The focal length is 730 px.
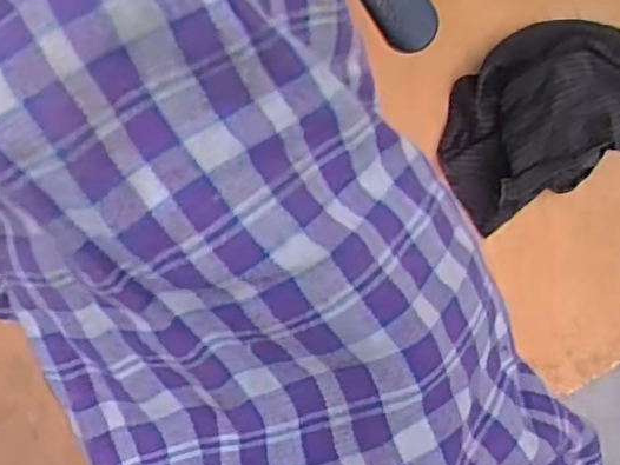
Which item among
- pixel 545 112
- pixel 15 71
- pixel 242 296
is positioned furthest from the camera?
pixel 545 112

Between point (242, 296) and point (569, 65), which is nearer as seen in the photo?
point (242, 296)

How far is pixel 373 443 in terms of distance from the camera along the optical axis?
137 mm

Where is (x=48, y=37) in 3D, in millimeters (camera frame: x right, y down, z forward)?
(-37, -28, 105)

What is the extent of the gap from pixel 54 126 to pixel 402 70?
0.594 meters

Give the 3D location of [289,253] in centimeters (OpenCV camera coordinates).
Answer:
(-0.3, 0.4, 12.2)

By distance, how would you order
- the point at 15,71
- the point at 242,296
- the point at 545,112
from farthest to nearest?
the point at 545,112 > the point at 242,296 > the point at 15,71

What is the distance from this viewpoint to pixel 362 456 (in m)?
0.137

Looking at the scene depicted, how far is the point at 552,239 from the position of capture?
67.0 cm

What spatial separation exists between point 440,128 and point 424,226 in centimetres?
53.5

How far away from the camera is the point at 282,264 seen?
0.400 ft

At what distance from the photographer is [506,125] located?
2.097 ft

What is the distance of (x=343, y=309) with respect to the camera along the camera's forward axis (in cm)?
12.8

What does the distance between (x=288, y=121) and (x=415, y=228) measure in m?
0.034

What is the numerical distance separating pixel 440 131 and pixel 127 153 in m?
0.569

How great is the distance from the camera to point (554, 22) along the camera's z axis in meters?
0.651

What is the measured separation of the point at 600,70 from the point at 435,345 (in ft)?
1.932

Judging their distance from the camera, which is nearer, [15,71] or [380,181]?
[15,71]

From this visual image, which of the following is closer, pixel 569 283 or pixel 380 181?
pixel 380 181

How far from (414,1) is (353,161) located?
1.127 ft

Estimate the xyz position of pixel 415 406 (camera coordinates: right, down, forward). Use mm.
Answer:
(20, 32, 136)

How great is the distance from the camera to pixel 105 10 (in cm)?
10.6

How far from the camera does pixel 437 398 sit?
0.457 feet
